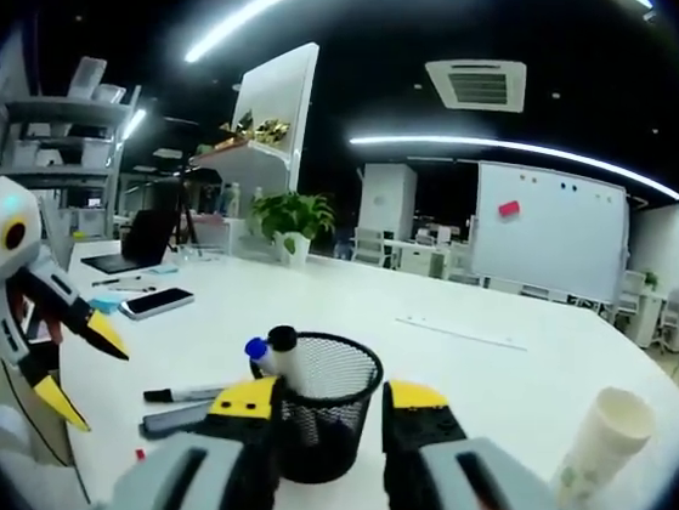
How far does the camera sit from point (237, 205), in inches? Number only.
46.4

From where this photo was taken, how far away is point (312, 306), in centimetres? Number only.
56.5

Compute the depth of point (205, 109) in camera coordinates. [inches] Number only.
126.1

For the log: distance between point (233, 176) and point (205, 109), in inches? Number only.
113.0

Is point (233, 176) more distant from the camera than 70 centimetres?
Yes.

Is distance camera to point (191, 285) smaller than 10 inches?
No.

